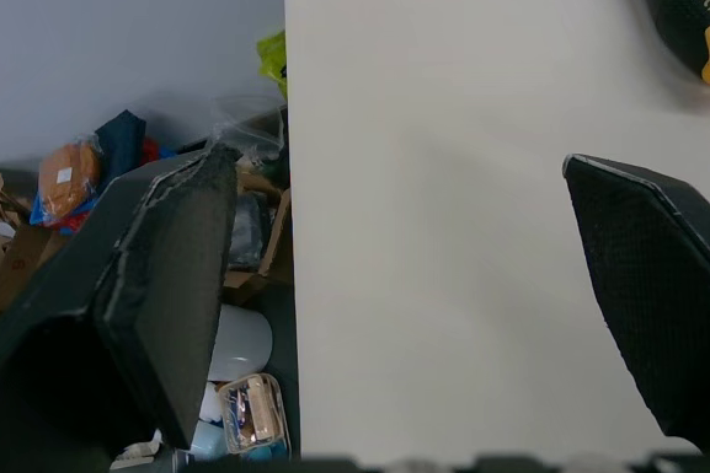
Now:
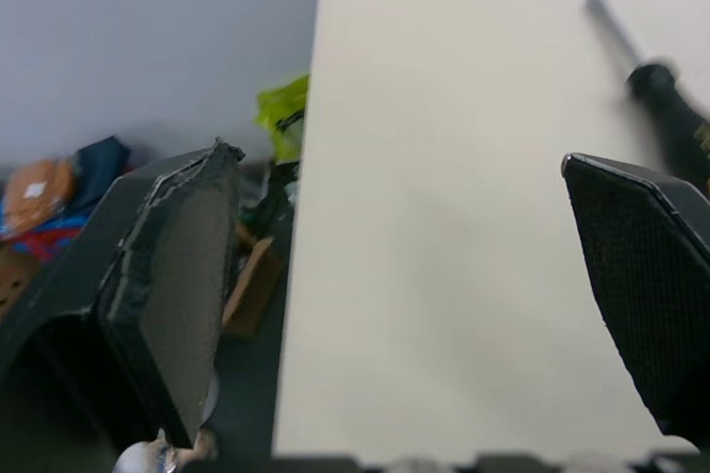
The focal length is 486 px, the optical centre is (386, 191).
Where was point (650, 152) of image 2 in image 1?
[641, 17]
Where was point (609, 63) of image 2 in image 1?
out of view
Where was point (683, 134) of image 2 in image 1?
out of view
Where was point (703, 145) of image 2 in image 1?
out of view
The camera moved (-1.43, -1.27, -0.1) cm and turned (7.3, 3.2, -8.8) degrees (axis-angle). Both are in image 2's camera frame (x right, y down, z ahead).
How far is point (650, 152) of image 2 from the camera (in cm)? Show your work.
Same point in image 1: (641, 17)
Lens distortion: small
With the camera's turn undone = (641, 17) rotated by (-7.3, -3.2, 8.8) degrees = (618, 124)
Parallax in x = 618 − 650 = -32 px
Pixels from centre = 618 − 386 = 232 px
Depth = (focal length × move right − pixels from centre × move ahead) ÷ parallax = (486 × (-1.43) − 232 × (-0.1)) ÷ (-32) = (-694.98 − (-23.2)) ÷ (-32) = -671.78 ÷ (-32) = 21.0 cm
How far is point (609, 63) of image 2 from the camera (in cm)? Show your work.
Same point in image 1: out of view, so can't triangulate
Depth ≈ 24.8 cm
